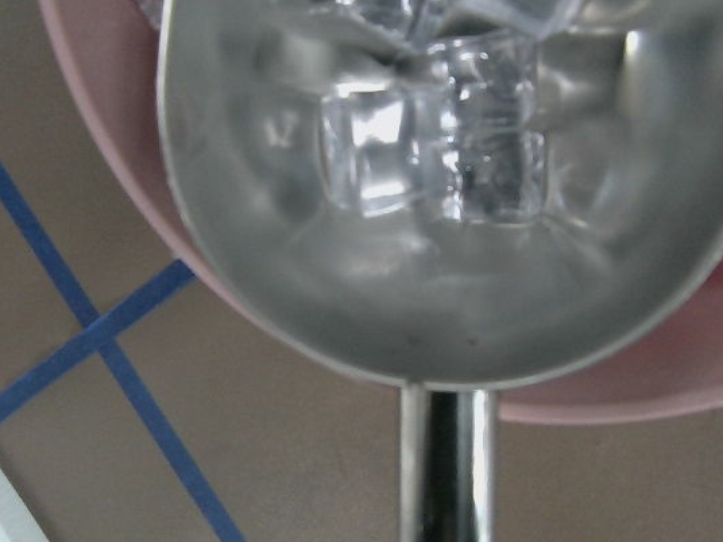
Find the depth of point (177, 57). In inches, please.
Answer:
approx. 5.4in
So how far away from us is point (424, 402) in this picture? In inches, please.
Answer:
approx. 4.5in
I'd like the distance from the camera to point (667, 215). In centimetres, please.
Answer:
approx. 12.9cm
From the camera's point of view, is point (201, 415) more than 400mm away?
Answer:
no
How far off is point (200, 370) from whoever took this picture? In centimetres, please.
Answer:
approx. 24.3cm
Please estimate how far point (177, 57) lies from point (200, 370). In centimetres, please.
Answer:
approx. 13.8cm
